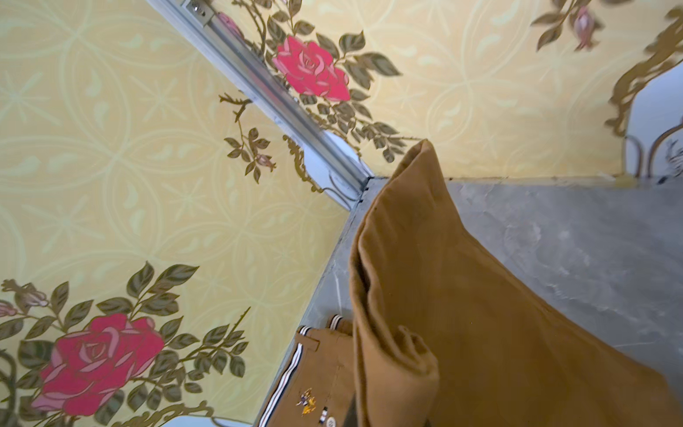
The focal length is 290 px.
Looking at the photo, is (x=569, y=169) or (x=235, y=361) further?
(x=235, y=361)

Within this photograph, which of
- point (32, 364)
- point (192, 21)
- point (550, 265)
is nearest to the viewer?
point (550, 265)

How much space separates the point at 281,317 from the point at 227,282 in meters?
0.120

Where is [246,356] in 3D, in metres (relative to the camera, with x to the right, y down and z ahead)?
(-0.161, 0.234, 0.524)

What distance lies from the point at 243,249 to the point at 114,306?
17.2 cm

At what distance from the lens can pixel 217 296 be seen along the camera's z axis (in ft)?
1.614

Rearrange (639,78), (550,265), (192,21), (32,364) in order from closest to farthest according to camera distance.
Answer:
(639,78)
(550,265)
(32,364)
(192,21)

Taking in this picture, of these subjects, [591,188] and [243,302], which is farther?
[243,302]

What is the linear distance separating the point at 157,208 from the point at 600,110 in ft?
1.835

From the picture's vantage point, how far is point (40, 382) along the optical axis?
38.3cm

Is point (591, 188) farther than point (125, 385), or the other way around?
point (125, 385)

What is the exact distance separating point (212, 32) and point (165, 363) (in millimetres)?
450

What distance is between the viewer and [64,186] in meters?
0.389

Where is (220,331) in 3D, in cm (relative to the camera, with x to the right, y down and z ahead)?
(-19.3, 18.1, 49.9)

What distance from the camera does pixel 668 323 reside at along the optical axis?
0.762 ft

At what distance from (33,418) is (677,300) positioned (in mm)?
703

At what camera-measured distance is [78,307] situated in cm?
40.1

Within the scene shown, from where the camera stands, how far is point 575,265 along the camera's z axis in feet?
1.006

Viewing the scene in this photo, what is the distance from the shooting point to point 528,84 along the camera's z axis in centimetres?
31.2

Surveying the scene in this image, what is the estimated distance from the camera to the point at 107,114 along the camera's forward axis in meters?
0.411

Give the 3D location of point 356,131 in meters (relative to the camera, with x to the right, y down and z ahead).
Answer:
(0.031, -0.133, 0.527)

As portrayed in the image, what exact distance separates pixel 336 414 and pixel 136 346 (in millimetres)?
289

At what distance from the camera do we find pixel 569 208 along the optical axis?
347 mm
